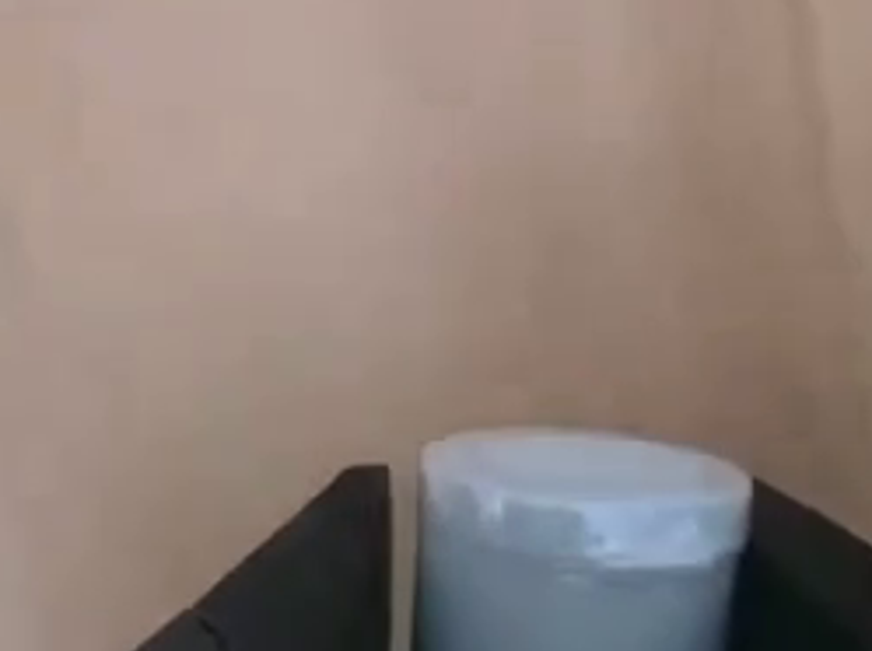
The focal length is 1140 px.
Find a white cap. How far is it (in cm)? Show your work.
Pixel: (618, 502)
Edges: (426, 474), (748, 520)
Apparent size = √((748 − 426)² + (520 − 474)²) = 325 px
True size ≈ 2.6 cm
Distance = focal length × true size ÷ apparent size = 1140 × 2.6 ÷ 325 = 9.1 cm
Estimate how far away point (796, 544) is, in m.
0.089
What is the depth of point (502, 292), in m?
0.119
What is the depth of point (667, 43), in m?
0.113
